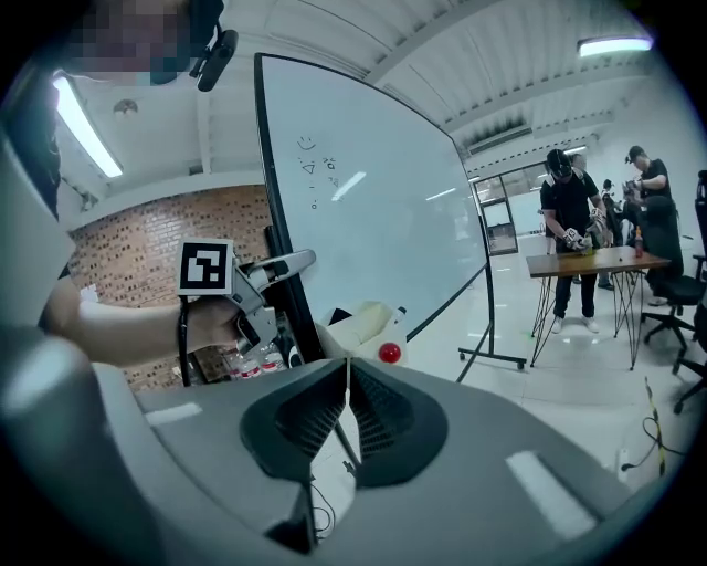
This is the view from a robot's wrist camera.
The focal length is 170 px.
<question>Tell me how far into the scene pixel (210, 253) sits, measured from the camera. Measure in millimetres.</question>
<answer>Roughly 157 millimetres</answer>
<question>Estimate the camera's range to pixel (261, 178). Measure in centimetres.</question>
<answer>Roughly 185.2 centimetres</answer>
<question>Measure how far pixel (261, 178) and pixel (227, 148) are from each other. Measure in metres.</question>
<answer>Roughly 0.579 metres</answer>
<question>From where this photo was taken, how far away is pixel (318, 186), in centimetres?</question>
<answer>Roughly 28.8 centimetres</answer>
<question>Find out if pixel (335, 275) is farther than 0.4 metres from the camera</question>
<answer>No</answer>
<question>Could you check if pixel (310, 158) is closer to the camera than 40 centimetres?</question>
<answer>Yes</answer>
